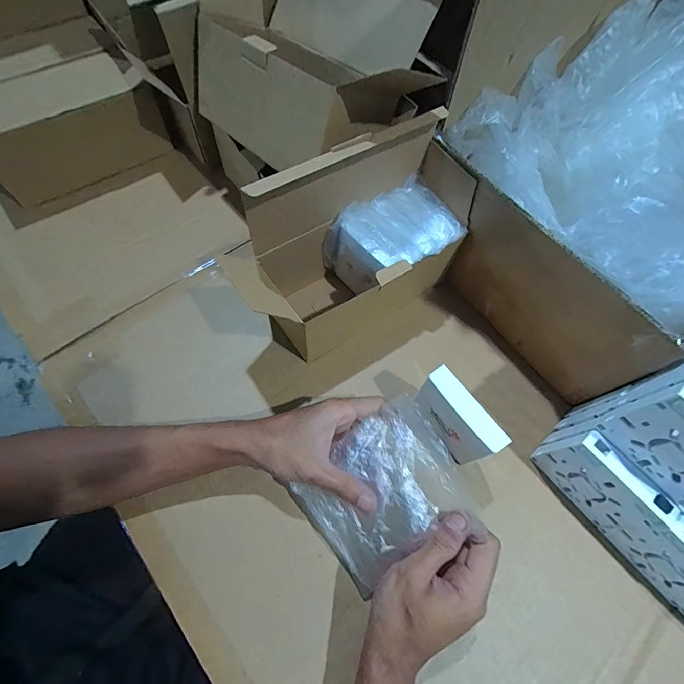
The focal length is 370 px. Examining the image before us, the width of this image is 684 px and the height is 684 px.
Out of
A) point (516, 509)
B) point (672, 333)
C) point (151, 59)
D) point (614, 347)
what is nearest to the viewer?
point (672, 333)

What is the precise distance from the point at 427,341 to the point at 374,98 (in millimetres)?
257

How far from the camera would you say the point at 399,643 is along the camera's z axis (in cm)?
26.3

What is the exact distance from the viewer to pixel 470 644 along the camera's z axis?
0.323 m

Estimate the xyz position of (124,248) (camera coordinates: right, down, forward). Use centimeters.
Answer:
(-28.2, -12.2, 47.8)

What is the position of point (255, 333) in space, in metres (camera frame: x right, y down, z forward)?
(-0.103, -0.010, 0.436)

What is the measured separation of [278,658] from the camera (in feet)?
1.009

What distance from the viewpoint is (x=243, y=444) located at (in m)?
0.318

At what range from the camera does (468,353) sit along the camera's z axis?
444mm

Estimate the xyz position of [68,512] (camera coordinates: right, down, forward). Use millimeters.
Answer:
(-237, 148, 319)

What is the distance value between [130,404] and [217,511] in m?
0.150

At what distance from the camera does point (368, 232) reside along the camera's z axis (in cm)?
38.8

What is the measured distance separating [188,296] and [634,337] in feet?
1.507

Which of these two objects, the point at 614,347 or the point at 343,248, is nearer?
the point at 614,347

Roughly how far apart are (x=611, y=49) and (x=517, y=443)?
396 millimetres

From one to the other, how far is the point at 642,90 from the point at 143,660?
2.316 feet

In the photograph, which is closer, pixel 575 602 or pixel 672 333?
pixel 672 333

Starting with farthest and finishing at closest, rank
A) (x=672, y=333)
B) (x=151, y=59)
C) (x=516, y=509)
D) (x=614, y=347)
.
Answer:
(x=151, y=59) > (x=516, y=509) > (x=614, y=347) > (x=672, y=333)

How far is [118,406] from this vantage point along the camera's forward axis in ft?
1.276

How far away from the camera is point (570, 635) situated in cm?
33.4

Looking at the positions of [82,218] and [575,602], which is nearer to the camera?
[575,602]

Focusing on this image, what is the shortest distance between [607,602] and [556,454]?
0.145 meters

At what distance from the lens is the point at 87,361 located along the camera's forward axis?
40.5 centimetres
